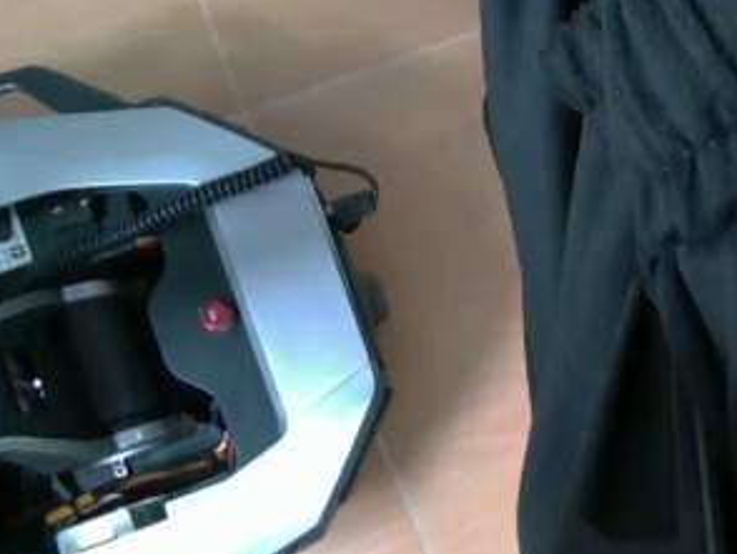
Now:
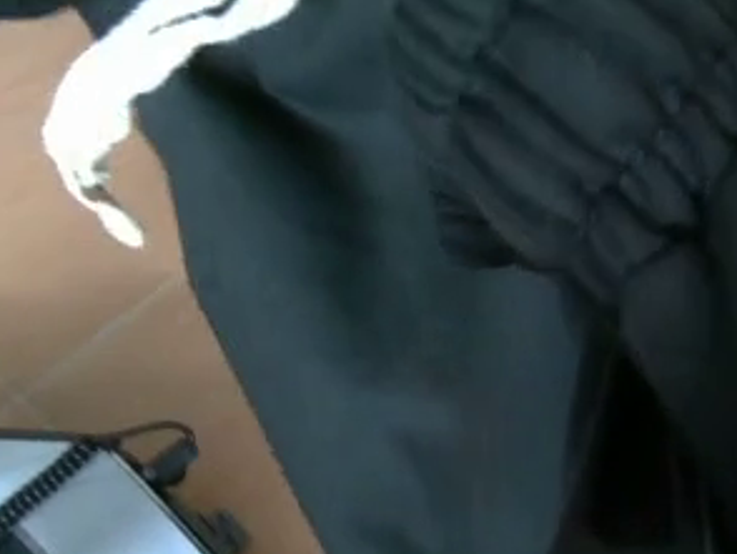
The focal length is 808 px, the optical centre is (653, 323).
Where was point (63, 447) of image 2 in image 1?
[270, 154]
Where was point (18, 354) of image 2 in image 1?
[260, 74]
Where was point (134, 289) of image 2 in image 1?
[372, 54]
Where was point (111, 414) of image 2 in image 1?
[316, 148]
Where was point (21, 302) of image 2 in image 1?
[278, 29]
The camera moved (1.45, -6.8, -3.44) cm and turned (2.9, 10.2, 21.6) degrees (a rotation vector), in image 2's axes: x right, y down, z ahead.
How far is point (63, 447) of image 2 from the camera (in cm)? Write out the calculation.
Match in image 1: (270, 154)
Lens distortion: too large to triangulate
Depth ≈ 74.0 cm
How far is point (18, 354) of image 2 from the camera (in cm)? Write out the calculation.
Match in image 1: (260, 74)
Lens distortion: too large to triangulate
Depth ≈ 96.6 cm
